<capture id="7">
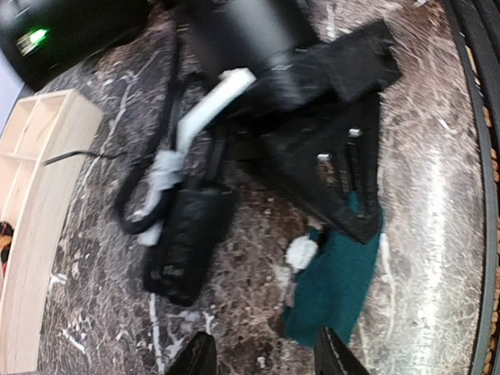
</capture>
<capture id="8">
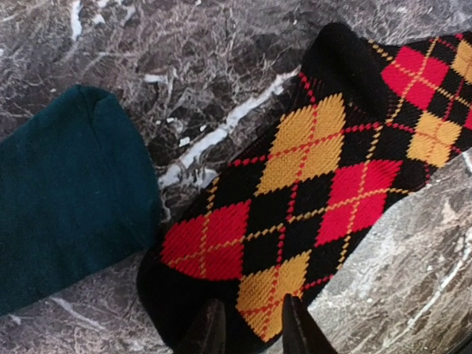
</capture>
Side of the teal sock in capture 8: left.
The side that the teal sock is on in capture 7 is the right.
